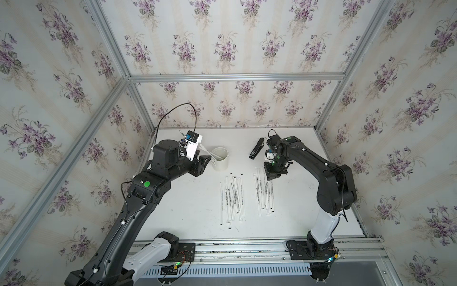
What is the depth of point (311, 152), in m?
0.597
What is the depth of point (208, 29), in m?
0.818
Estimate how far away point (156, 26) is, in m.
0.798
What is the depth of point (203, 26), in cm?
80.8
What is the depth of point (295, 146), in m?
0.638
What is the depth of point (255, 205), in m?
0.879
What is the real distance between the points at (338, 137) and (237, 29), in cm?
84.2
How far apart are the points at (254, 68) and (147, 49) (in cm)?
55.9
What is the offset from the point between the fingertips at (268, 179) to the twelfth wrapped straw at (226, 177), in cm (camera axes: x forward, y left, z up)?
10.4, 21.5, -1.0
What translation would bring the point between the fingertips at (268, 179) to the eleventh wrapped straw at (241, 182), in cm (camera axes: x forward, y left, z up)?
7.4, 12.8, -3.5
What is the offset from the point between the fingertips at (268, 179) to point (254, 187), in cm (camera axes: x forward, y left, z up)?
6.0, 6.3, -5.8
